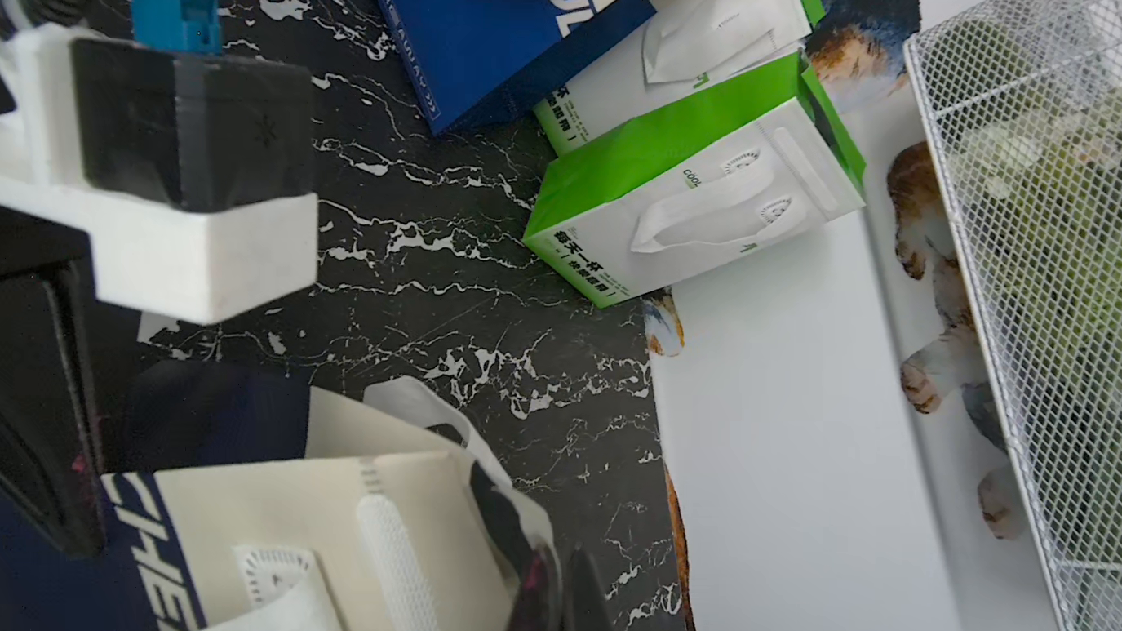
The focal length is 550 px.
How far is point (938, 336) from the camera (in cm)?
46.5
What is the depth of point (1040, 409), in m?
0.327
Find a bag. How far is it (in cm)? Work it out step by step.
Pixel: (720, 174)
Opposite edges: (534, 250), (841, 124)
Size in pixels = sqrt((841 - 534)**2 + (250 - 124)**2) = 332 px
True size ~ 26.6 cm
Distance = focal length * true size / size in pixels = 550 * 26.6 / 332 = 44.1 cm
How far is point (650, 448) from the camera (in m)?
0.587
